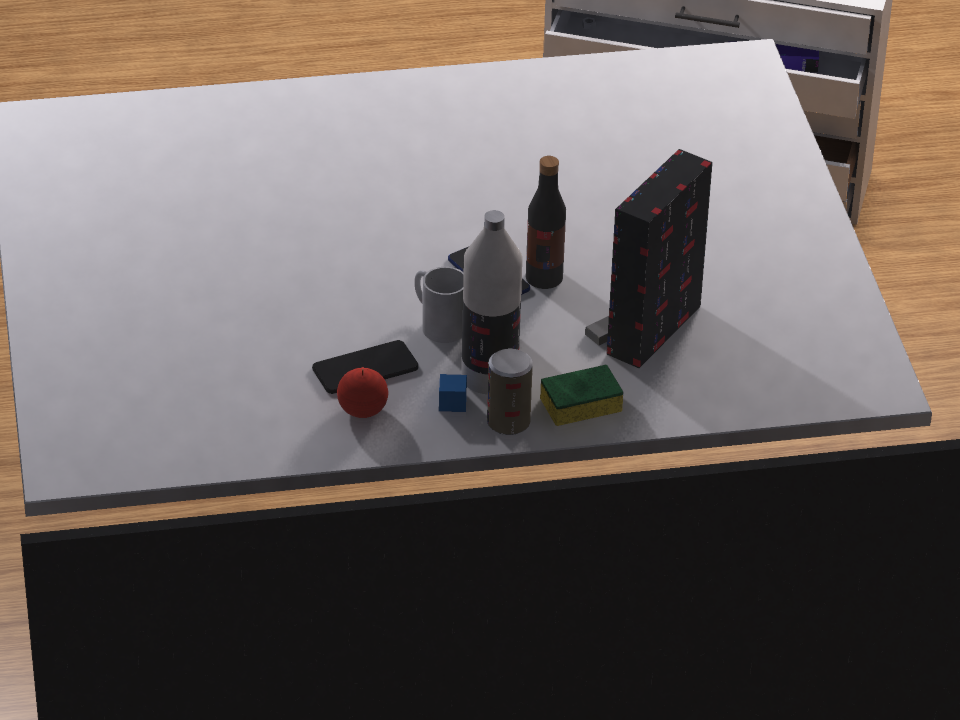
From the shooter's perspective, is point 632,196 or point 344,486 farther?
point 344,486

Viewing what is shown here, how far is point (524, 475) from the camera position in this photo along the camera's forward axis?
6.17 metres

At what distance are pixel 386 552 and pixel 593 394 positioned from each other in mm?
576

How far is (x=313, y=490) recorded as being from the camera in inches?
241.16

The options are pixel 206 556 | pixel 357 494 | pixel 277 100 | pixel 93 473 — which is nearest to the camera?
pixel 206 556

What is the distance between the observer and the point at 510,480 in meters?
6.16

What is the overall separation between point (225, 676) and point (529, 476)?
1673mm

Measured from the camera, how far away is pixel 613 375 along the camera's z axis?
495.1 cm

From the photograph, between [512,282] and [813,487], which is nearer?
[813,487]

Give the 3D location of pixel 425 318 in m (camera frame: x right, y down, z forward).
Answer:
(-0.085, -0.065, 5.054)

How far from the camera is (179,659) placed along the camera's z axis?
453.7cm

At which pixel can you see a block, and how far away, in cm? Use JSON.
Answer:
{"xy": [452, 393], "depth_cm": 491.4}

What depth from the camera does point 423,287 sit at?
16.490 feet

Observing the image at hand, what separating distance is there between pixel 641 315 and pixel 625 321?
3.7cm

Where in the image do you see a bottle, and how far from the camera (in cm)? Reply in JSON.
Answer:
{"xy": [546, 229], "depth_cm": 509.6}

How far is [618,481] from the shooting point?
14.660 ft

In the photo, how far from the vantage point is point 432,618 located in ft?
15.00

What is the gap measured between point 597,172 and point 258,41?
201.7 cm

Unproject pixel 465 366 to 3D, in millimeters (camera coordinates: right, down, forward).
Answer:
(-22, 10, 4964)
